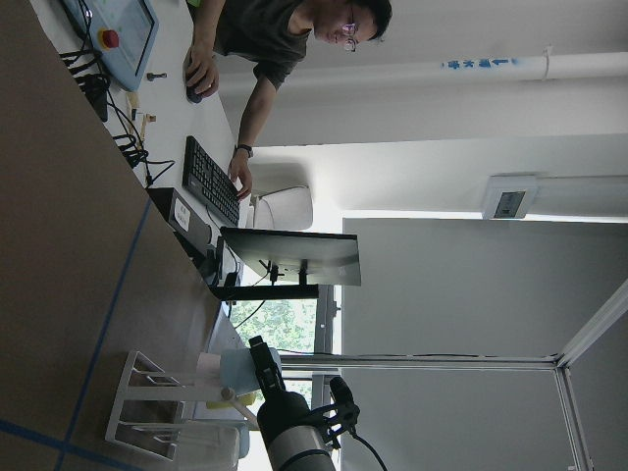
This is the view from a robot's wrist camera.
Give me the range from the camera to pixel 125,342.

Approx. 0.7 m

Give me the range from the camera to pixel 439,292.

Approx. 2.7 m

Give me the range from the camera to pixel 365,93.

Approx. 2.5 m

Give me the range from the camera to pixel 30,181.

Approx. 0.5 m

